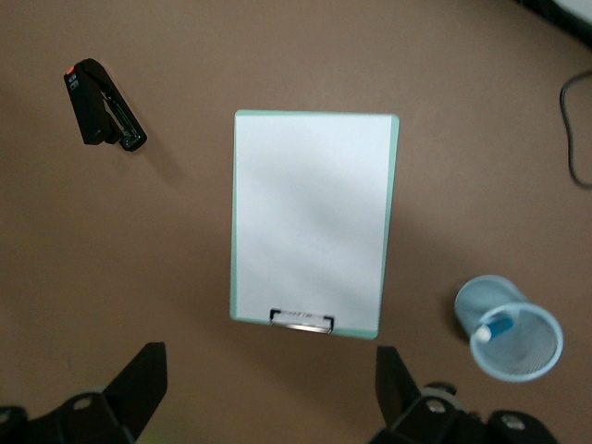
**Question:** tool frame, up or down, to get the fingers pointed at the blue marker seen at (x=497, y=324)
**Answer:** down

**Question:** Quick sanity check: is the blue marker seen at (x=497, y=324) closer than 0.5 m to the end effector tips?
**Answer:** yes

